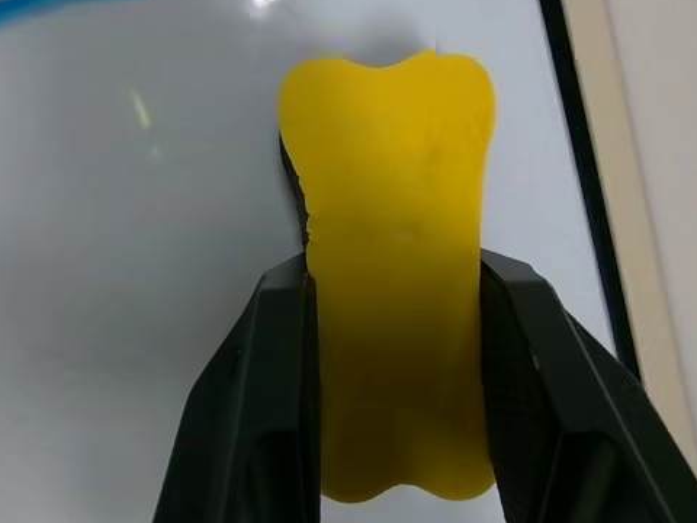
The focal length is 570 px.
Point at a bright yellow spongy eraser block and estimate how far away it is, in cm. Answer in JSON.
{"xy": [386, 143], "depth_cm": 8.7}
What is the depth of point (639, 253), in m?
0.127
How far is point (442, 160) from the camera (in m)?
0.087
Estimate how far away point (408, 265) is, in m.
0.085
